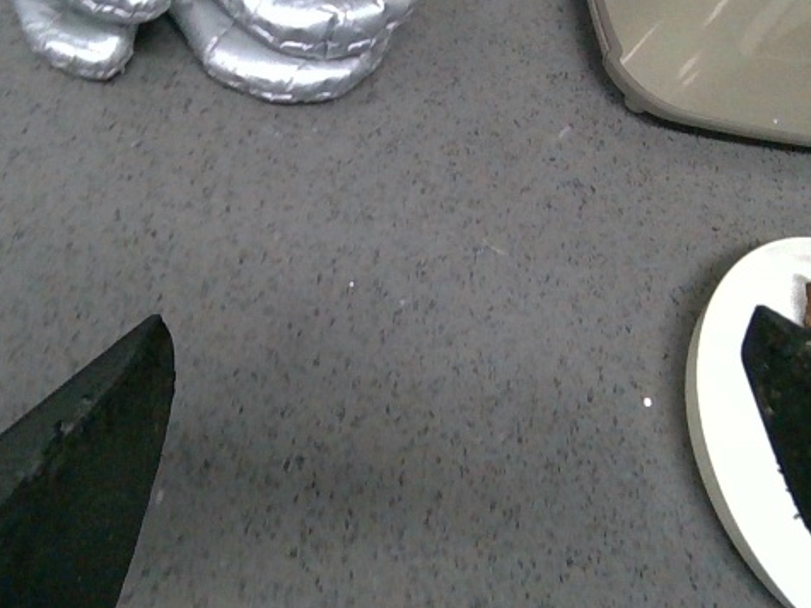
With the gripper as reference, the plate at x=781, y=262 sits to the right.
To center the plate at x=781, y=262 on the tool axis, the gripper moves 18.1 cm right and 11.8 cm down.
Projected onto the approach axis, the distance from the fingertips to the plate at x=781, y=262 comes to 19.3 cm.
